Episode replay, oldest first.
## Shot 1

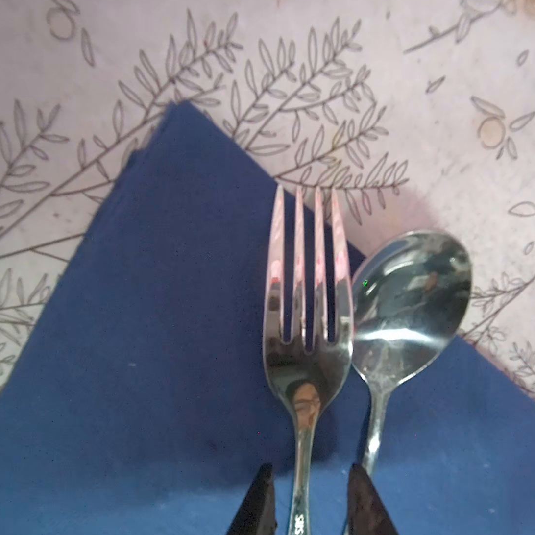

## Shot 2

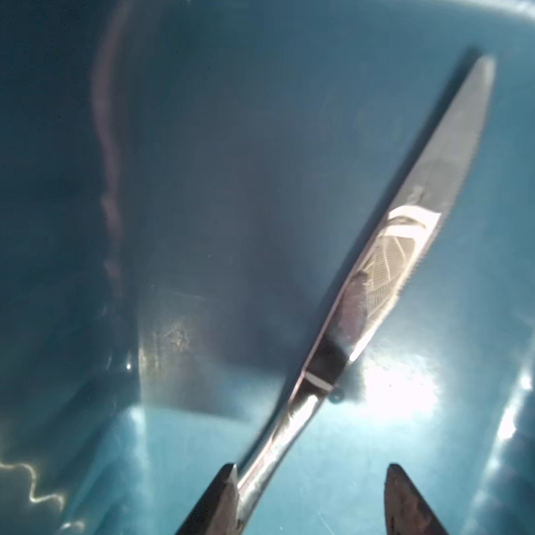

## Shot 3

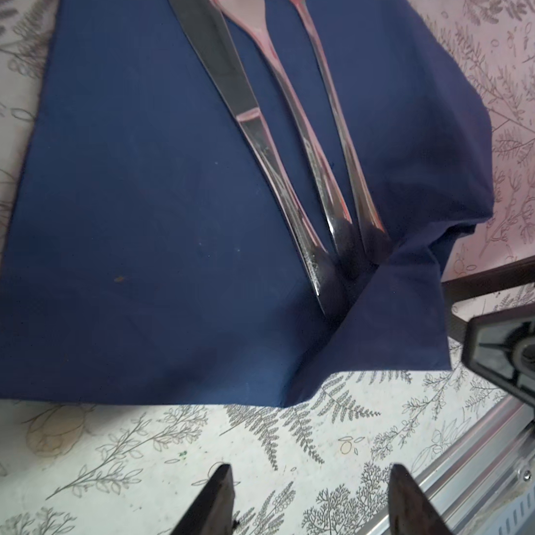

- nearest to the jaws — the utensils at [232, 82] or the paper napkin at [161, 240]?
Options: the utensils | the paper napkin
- the paper napkin
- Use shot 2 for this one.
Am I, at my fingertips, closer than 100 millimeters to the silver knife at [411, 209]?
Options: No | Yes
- Yes
